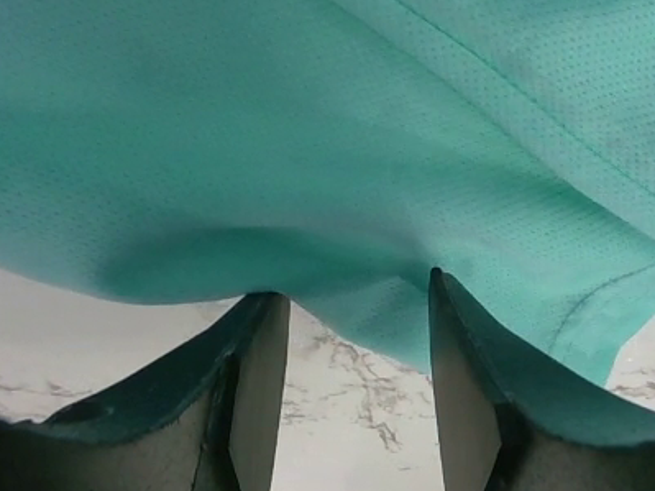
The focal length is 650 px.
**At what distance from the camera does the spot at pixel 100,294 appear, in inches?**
I'd say 6.0 in.

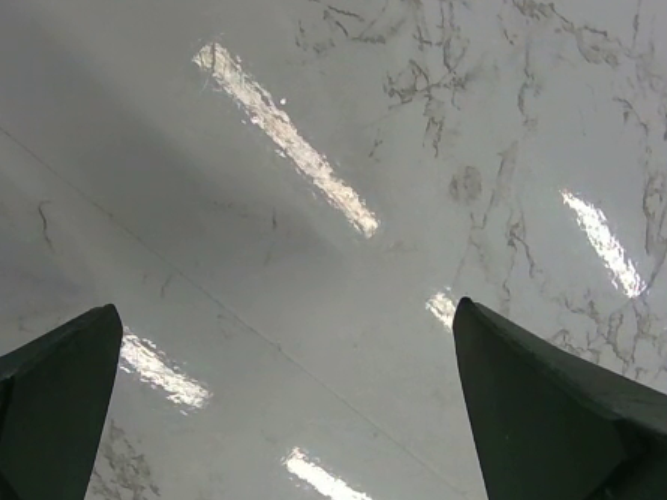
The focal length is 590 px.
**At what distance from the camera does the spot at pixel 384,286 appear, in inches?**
I'd say 7.7 in.

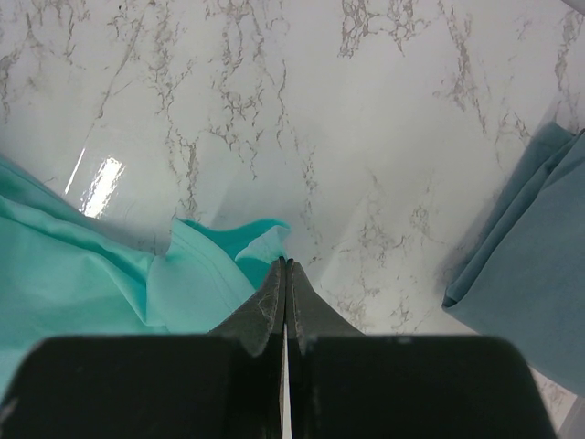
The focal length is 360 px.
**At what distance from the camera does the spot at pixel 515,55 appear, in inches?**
I'd say 12.2 in.

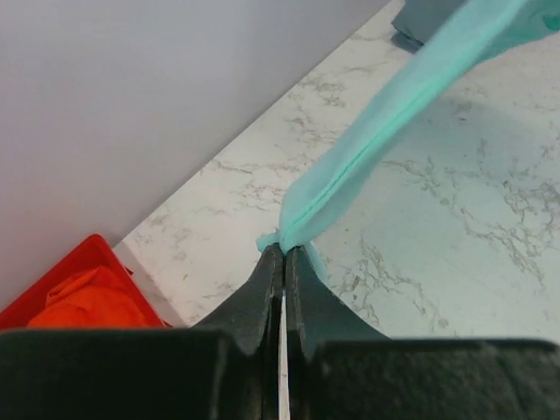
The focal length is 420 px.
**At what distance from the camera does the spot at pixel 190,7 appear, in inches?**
I'd say 26.3 in.

